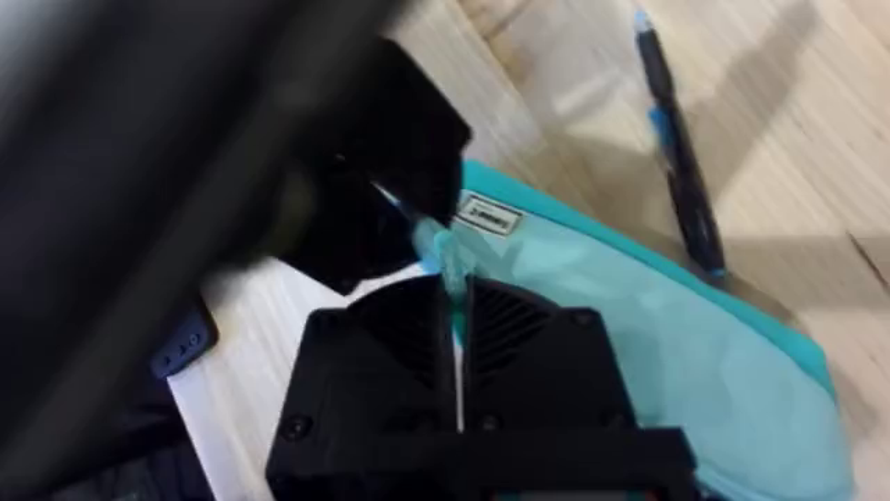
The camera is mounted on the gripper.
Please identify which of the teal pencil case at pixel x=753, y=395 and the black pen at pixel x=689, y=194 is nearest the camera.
The teal pencil case.
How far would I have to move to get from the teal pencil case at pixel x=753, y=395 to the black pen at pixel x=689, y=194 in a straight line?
10.3 cm.
